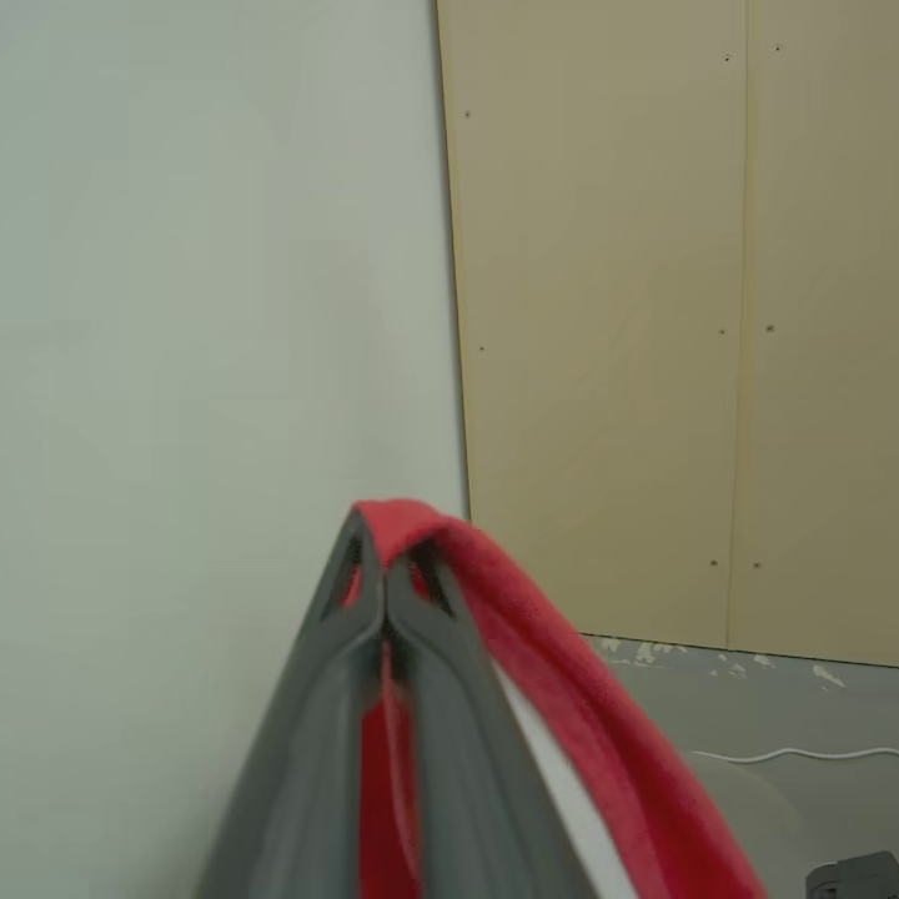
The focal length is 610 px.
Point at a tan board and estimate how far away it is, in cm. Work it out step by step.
Position in the image: (593, 83)
Endpoints: (460, 322), (738, 322)
Span in the image = 738 - 460 = 278 px
Actual span ≈ 33.8 cm
Distance = focal length · actual span / span in the image = 610 · 33.8 / 278 = 74.2 cm
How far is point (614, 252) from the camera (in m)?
0.751
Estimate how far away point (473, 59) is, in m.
0.765
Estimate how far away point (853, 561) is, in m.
0.724
